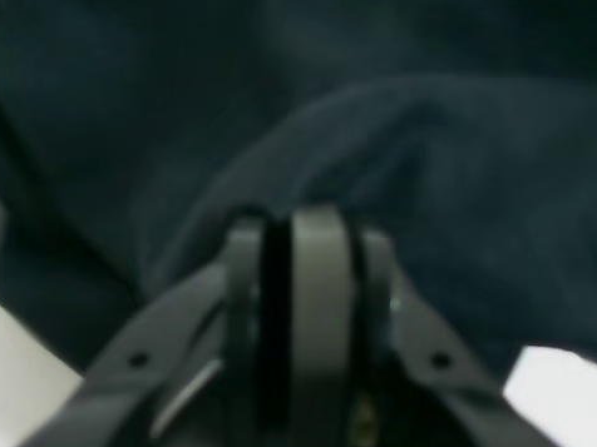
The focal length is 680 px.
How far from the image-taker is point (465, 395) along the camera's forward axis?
0.079 meters

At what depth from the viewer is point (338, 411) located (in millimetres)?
93

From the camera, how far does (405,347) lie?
0.088 meters

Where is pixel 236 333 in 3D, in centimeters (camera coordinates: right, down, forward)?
(-0.8, 1.5, 9.2)

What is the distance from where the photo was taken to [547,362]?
29.8cm

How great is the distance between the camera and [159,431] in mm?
78

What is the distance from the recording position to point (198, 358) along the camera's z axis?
0.088 metres

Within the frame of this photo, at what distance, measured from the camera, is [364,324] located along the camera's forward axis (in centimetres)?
9.5

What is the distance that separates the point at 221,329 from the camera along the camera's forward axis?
93mm

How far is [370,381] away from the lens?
0.094m
